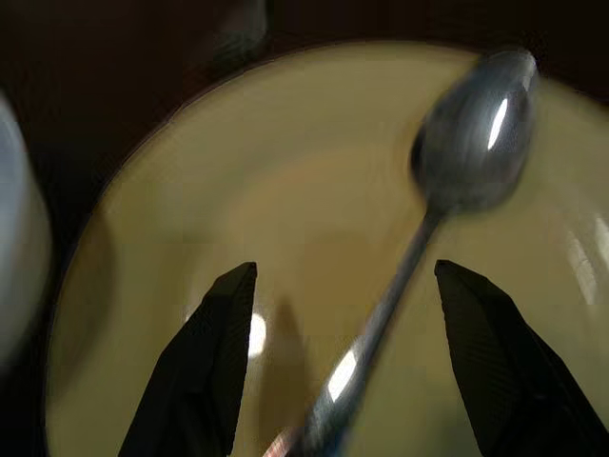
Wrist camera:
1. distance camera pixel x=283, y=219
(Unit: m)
Approx. 0.145 m.
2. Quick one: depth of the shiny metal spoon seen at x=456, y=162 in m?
Approx. 0.135 m.
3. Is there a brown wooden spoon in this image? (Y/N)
N.
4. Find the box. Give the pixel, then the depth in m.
Not in the image.
